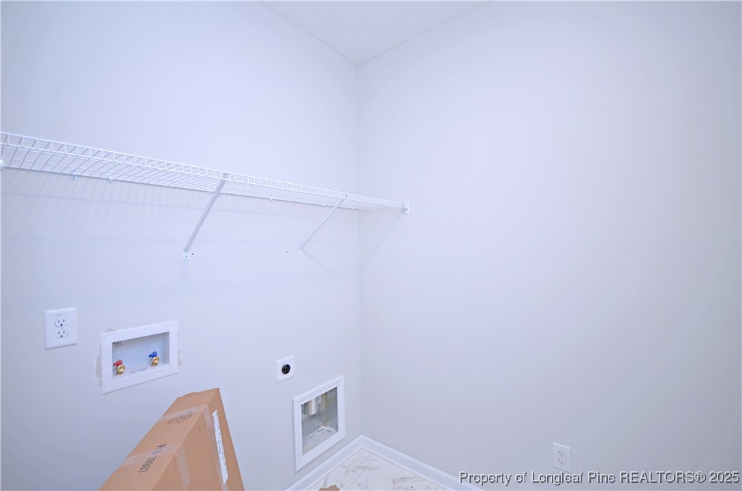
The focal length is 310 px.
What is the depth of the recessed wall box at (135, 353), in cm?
123.4
